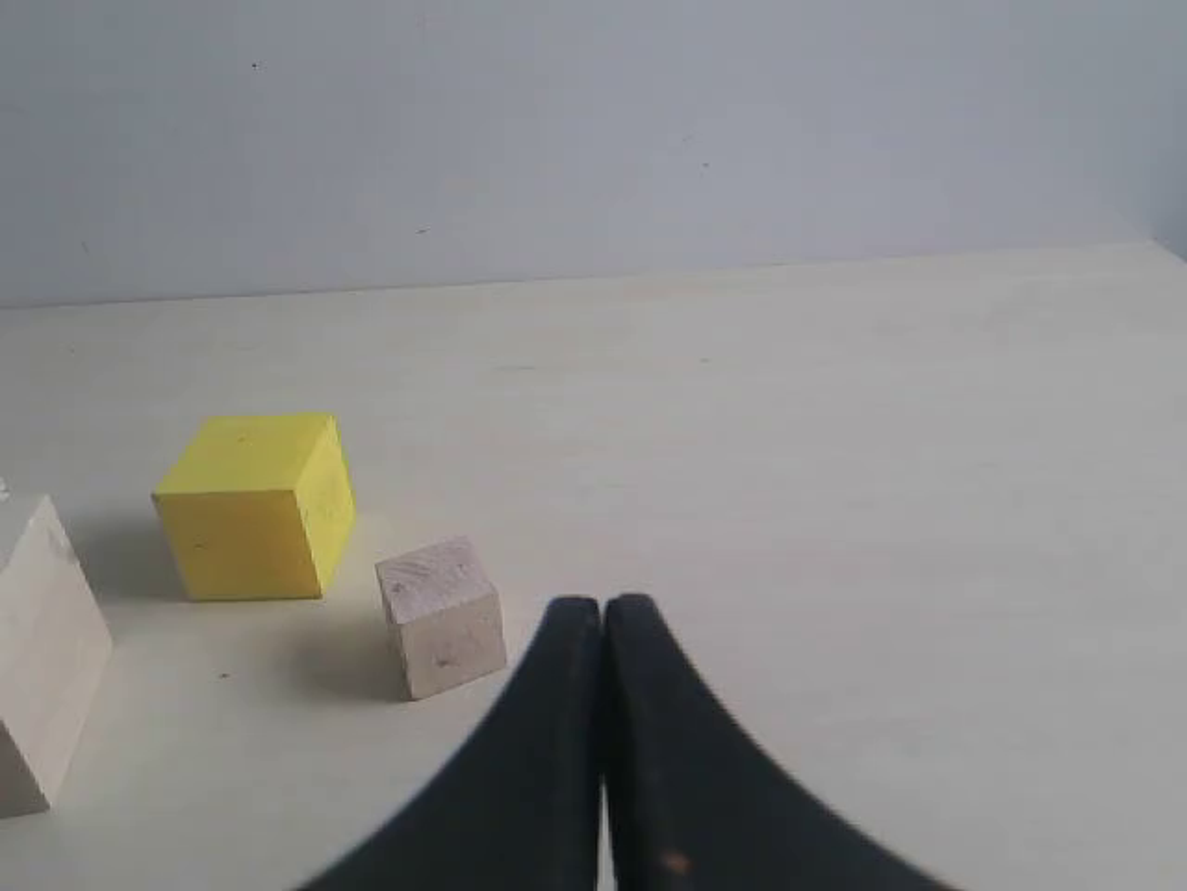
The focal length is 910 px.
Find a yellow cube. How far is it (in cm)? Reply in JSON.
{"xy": [256, 500], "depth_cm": 37.7}
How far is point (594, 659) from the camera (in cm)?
9.8
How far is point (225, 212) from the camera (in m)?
0.633
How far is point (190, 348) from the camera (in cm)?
57.7
